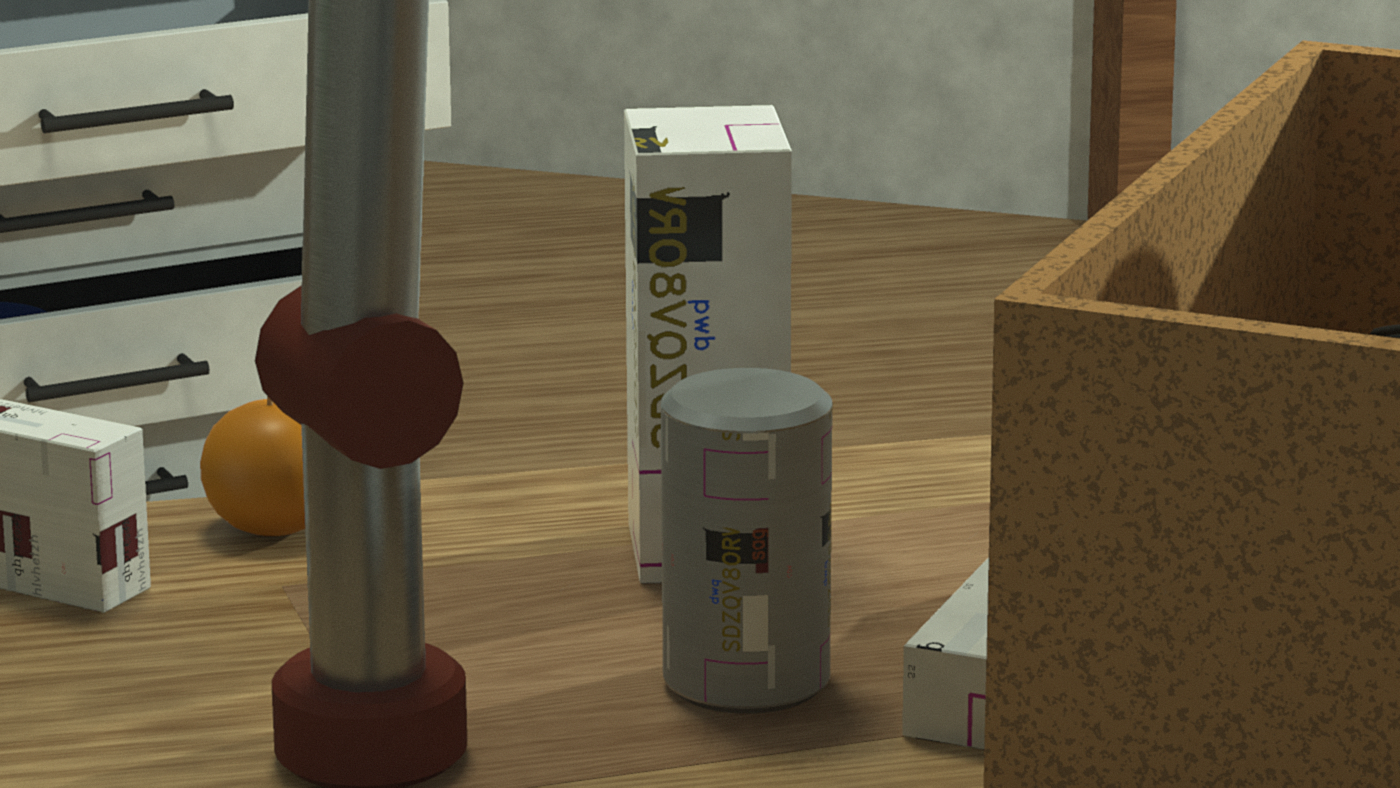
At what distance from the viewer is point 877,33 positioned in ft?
14.263

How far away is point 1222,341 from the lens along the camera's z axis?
1270mm

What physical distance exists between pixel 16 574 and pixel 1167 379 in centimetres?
57.1

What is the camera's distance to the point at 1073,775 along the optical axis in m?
1.341

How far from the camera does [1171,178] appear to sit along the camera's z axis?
1433 mm

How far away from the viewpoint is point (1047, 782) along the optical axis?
1346 mm

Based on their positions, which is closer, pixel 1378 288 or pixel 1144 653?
pixel 1144 653

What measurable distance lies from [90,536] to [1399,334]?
537 millimetres

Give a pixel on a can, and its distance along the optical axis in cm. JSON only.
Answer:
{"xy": [746, 539], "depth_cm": 149.3}

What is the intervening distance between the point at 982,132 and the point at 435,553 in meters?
2.720

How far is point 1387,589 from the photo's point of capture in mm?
1273

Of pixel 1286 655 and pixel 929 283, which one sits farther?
pixel 929 283

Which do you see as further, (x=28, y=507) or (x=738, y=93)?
(x=738, y=93)

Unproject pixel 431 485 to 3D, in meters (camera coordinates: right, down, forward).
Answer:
(-0.121, 0.041, 1.761)

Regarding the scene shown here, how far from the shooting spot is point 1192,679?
1.311 m

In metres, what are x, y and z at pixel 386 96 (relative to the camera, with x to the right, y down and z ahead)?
(-0.111, -0.105, 1.385)

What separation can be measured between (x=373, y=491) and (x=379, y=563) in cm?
2.8

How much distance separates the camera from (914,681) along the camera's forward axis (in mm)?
1490
